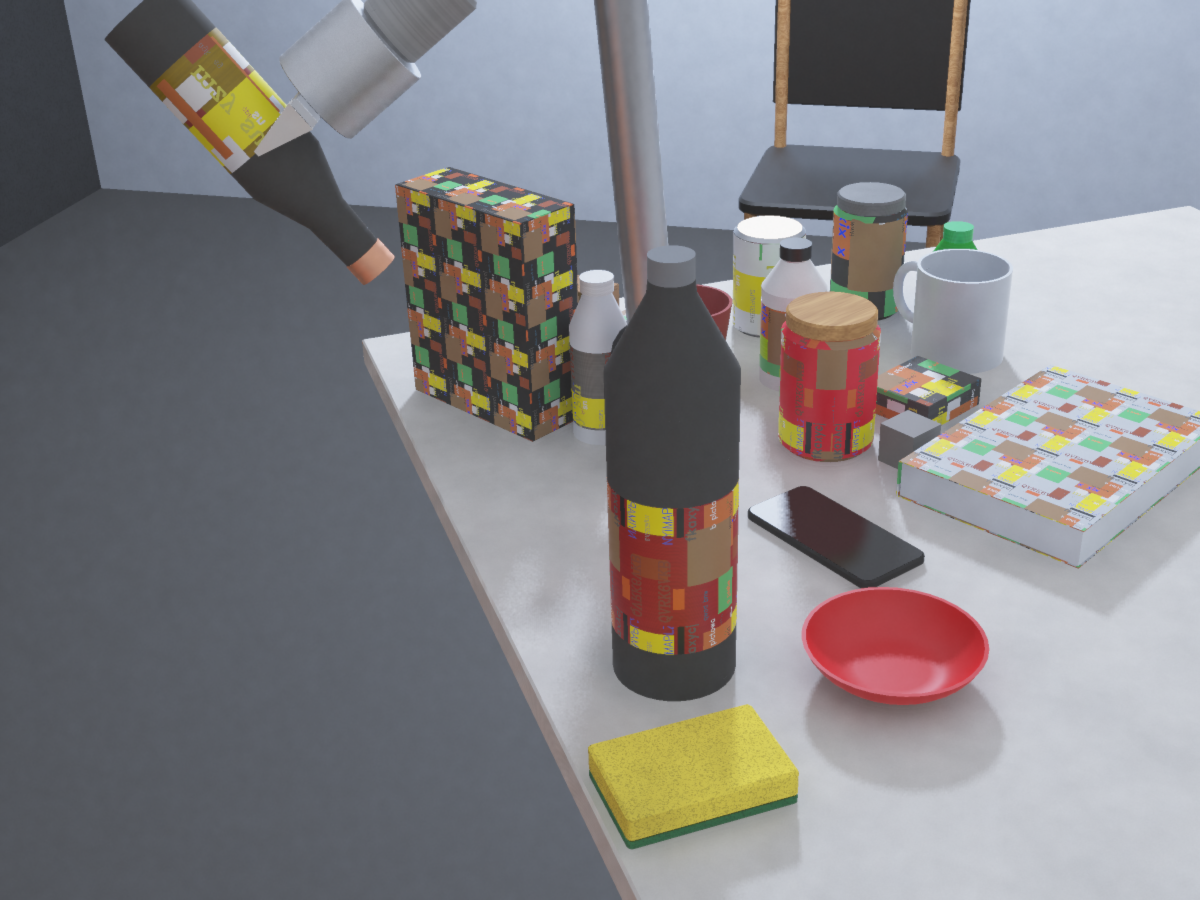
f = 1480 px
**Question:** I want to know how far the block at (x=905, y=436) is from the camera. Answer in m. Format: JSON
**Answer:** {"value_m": 1.27}

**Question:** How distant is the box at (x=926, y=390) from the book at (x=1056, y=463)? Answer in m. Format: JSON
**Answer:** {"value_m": 0.17}

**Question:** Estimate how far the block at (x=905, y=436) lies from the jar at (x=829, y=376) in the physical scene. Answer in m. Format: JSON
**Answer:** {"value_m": 0.09}

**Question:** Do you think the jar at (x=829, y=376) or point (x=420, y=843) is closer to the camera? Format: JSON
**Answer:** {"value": "jar at (x=829, y=376)"}

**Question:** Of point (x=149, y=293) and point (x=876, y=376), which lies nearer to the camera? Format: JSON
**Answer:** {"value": "point (x=876, y=376)"}

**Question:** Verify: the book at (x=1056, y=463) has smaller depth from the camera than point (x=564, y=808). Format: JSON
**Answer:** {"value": true}

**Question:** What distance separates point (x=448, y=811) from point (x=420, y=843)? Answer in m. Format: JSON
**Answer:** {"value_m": 0.07}

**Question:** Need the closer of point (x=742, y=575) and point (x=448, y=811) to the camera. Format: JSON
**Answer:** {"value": "point (x=742, y=575)"}

